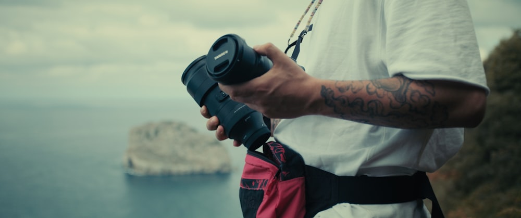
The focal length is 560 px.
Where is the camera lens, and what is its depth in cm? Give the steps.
Position in the image: (225, 106)
Edges: (186, 68), (262, 143)
Size in pixels = sqrt((262 - 186)^2 + (143 - 68)^2) = 107 px
Actual size ≈ 17.5 cm
Depth = focal length * actual size / size in pixels = 560 * 17.5 / 107 = 91.6 cm
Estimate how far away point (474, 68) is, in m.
0.683
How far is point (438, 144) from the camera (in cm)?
83.4
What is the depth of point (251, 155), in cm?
93.1
